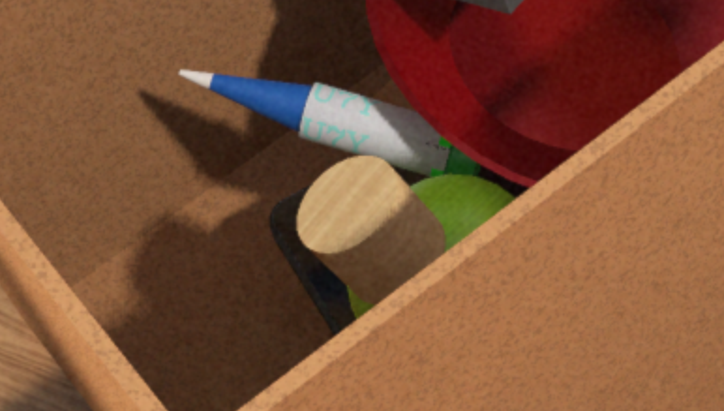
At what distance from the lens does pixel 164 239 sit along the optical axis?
2.100ft

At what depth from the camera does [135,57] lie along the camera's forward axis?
1.872ft

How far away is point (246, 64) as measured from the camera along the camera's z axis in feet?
2.01

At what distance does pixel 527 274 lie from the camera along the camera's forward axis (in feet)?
1.29

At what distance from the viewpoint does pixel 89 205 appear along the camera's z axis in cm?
60.9

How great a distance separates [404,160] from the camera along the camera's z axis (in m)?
0.53

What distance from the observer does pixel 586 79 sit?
54.7cm

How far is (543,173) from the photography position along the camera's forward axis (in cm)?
50.8
